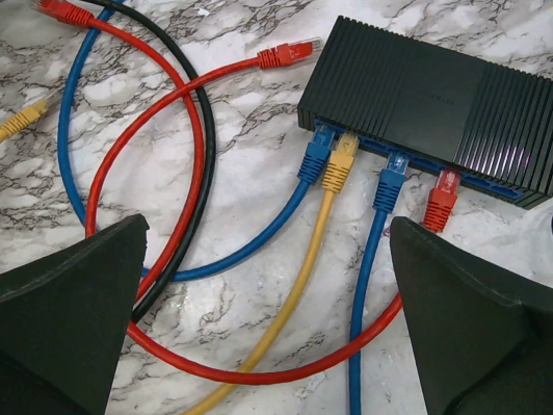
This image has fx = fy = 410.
- Looking at the image, is the black ribbed box at (480, 118) situated on the gripper's left or right?
- Right.
- Looking at the image, is the yellow plug at (341, 159) situated on the gripper's left or right?
- Right.
- Looking at the image, is the red plug at (443, 198) situated on the gripper's left or right?
- Right.
- How much more must the gripper move forward for its fingers to be level with the black ribbed box at (480, 118) in cm? A rough figure will do.
- 8 cm.
